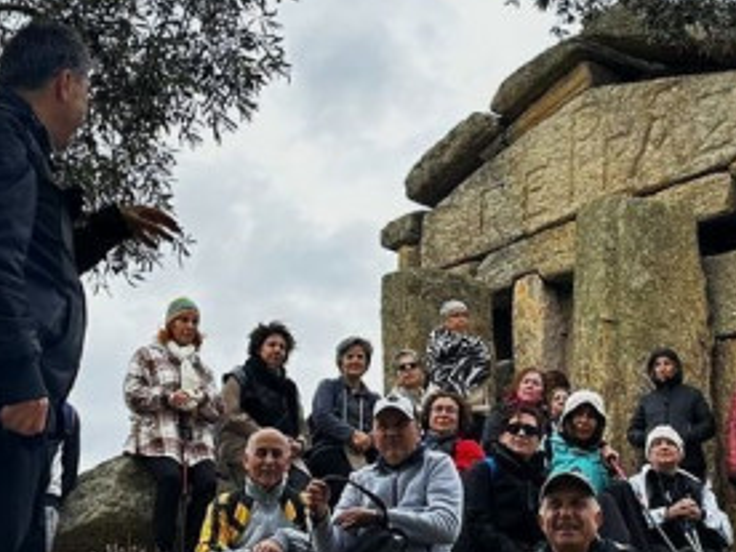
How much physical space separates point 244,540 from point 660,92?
485 inches

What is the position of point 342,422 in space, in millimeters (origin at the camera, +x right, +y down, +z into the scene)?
(-172, 1000, 13886)

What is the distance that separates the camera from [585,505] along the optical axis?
905 cm

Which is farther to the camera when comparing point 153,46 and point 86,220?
point 153,46

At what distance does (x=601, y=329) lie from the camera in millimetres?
19941

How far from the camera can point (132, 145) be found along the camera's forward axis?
10.9 m

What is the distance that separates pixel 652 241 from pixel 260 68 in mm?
9738

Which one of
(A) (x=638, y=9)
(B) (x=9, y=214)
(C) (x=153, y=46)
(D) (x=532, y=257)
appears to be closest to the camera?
(B) (x=9, y=214)

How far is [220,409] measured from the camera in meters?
14.3

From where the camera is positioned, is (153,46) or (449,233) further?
(449,233)

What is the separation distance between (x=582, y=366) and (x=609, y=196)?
2.18 metres

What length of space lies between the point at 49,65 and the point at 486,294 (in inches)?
643

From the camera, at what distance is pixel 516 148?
938 inches

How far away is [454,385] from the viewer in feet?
52.1

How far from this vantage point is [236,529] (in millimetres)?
11806

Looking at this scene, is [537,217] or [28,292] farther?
[537,217]

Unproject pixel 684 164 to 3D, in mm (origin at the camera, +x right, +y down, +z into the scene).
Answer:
(3417, -1211, 21740)

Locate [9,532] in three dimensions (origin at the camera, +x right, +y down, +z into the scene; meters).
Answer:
(-0.96, 0.68, 5.45)

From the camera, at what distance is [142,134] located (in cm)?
1093

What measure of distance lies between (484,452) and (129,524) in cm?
367

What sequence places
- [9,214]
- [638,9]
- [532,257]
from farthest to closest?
[532,257]
[638,9]
[9,214]

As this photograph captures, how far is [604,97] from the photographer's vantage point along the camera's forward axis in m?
22.8

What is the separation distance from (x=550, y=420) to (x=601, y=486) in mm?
2899
